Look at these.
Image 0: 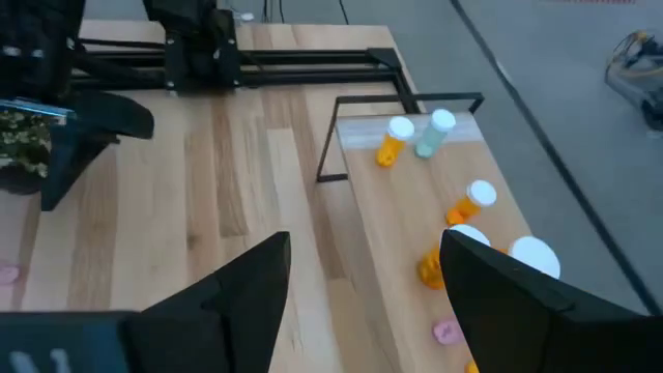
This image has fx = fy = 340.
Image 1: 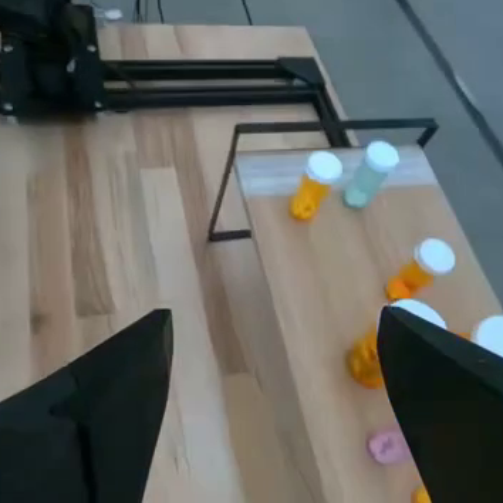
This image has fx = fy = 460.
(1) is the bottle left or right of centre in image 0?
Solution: right
